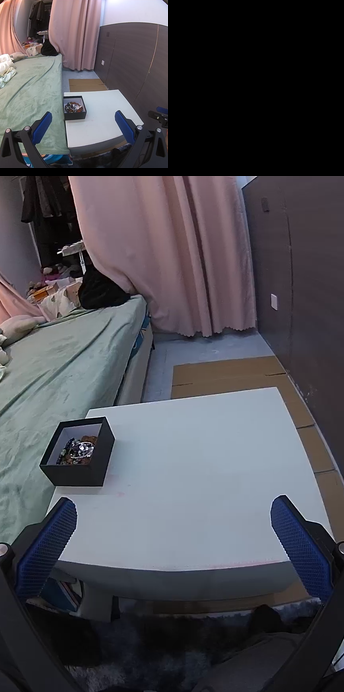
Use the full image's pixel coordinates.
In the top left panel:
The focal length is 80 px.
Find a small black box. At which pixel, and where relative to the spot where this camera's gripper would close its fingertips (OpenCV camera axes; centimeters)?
(75, 115), offset (-3.8, 10.4, 22.0)

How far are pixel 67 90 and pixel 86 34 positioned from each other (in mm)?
1235

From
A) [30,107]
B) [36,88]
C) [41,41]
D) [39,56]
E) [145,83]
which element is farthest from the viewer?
[41,41]

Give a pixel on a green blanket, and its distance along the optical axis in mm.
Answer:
[25,93], 471 mm

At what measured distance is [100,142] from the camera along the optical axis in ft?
0.916

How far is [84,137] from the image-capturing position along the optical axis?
29.2cm

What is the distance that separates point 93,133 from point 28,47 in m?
2.085

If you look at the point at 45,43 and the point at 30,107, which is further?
the point at 45,43

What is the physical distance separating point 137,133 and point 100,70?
5.604 ft

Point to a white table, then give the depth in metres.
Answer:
(104, 111), 0.439 metres

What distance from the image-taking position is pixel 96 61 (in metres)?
1.871

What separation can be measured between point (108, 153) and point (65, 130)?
1.877ft

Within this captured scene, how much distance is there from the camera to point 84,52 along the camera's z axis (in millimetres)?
1705

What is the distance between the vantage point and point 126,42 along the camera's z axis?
87.3 centimetres

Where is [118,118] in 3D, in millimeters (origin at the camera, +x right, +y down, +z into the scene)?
(48, 48, 98)

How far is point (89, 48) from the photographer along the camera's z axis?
1692 millimetres

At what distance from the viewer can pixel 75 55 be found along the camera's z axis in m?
1.733

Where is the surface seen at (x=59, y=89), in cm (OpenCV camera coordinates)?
(-18.9, 3.7, 58.2)

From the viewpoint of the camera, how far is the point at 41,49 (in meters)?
1.389

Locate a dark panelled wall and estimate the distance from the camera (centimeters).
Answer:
(142, 62), 68.7 centimeters

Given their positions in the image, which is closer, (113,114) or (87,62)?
(113,114)
